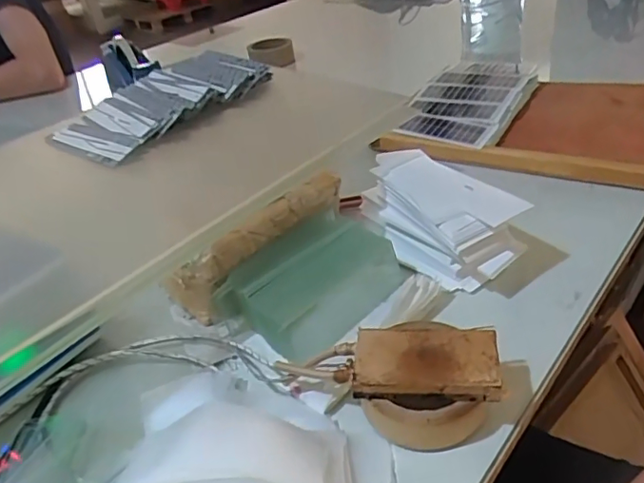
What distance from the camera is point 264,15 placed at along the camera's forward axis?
1264 millimetres

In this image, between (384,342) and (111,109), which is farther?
(111,109)

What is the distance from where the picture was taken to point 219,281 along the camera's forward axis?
1.554 feet

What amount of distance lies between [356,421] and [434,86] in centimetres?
53.9

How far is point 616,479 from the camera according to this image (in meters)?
0.501

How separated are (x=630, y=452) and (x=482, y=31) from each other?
4.223 feet

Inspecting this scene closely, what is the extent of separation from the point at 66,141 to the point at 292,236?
0.272m

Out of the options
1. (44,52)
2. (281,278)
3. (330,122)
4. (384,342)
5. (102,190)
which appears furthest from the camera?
(44,52)

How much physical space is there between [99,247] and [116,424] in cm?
26.2

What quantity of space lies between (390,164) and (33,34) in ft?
2.804

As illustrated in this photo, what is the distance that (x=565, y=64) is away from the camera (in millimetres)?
1255

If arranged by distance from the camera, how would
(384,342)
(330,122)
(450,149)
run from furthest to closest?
(330,122) → (450,149) → (384,342)

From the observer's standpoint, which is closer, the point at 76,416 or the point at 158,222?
the point at 76,416

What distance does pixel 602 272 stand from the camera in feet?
1.536

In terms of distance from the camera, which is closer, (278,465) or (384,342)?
(278,465)

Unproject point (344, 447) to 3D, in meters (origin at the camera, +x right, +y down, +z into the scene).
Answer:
(0.016, 0.142, 0.367)

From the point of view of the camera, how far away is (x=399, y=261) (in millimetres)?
528

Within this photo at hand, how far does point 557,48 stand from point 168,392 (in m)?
1.228

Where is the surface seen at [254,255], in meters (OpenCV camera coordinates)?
(-0.061, 0.013, 0.489)

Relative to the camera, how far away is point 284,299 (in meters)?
0.455

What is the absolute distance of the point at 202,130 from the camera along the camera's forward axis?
61.4cm

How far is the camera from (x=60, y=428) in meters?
0.409

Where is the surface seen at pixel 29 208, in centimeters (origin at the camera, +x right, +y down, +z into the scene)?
(-30.8, -3.5, 58.9)
